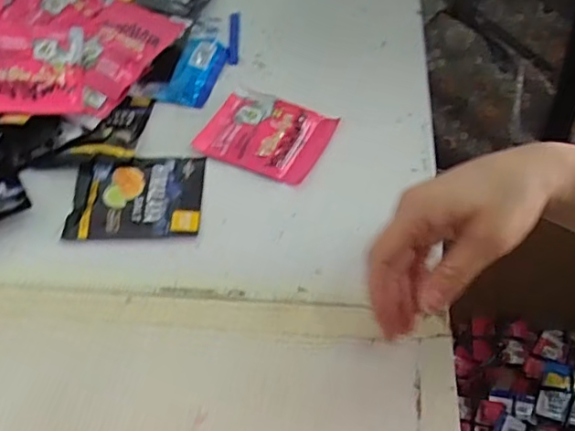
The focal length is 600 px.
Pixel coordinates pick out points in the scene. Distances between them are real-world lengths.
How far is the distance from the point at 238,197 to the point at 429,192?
18.6 cm

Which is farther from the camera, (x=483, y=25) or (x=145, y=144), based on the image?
(x=483, y=25)

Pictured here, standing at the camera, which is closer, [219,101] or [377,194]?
[377,194]

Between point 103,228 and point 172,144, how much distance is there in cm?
10.0

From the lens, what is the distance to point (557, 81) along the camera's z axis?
2.533 feet

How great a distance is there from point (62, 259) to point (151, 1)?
315 mm

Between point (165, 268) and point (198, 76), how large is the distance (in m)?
0.22

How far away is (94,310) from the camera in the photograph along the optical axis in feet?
1.42

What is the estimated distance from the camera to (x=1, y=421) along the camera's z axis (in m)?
0.38

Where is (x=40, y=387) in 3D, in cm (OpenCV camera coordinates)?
(-16.0, 11.1, 38.9)

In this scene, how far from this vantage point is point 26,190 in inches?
19.71

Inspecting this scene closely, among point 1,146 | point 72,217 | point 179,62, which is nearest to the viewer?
point 72,217

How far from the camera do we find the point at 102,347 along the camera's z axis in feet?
1.35

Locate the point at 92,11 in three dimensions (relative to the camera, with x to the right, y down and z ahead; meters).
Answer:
(-0.195, -0.205, 0.605)

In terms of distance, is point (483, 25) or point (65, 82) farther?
point (483, 25)

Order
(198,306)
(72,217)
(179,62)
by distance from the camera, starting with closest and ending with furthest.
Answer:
(198,306) → (72,217) → (179,62)

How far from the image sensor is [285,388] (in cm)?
39.3

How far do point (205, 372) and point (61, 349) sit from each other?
0.331 ft

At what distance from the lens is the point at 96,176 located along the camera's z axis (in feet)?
1.66

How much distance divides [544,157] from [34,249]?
37.0 centimetres

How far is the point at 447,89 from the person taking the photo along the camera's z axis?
0.80 meters

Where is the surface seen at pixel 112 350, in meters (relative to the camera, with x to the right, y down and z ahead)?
(-0.119, 0.092, 0.409)

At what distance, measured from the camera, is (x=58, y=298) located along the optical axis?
0.44m
